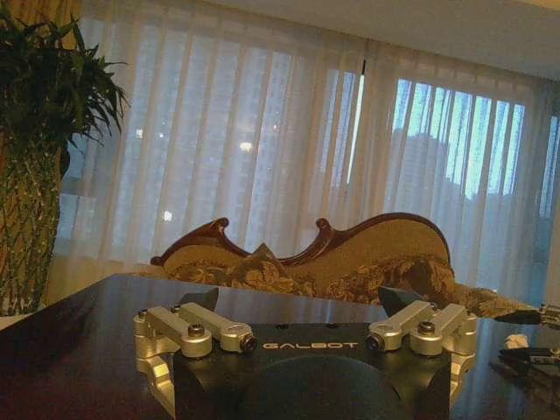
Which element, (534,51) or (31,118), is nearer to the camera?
(31,118)

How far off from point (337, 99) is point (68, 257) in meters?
2.179

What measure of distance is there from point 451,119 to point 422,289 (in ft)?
5.397

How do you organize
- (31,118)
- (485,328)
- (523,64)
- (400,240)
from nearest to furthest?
1. (485,328)
2. (31,118)
3. (400,240)
4. (523,64)

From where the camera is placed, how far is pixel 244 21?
2.428 metres

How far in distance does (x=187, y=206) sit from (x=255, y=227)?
492 mm

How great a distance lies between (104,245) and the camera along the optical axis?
232.5 cm

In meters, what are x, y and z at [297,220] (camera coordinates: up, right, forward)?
(-0.043, 0.104, 2.522)

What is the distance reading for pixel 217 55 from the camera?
240.7cm

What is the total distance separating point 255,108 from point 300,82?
1.271 ft

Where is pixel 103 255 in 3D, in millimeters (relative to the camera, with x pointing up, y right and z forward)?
(-284, -1219, 2324)

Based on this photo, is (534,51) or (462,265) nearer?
(534,51)

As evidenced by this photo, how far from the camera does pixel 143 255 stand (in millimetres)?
2359

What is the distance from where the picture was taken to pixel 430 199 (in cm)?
268.1

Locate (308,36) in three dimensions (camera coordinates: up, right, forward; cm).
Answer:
(129.6, 18.5, 249.4)

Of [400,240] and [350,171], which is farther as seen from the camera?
[350,171]

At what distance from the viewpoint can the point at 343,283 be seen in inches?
66.68

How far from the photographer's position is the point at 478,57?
93.83 inches

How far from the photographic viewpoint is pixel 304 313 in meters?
0.574

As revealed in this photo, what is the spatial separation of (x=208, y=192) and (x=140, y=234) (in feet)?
1.796

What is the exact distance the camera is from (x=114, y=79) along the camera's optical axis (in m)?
2.277

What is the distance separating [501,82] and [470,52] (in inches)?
23.96

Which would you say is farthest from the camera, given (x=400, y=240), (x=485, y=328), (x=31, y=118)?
(x=400, y=240)
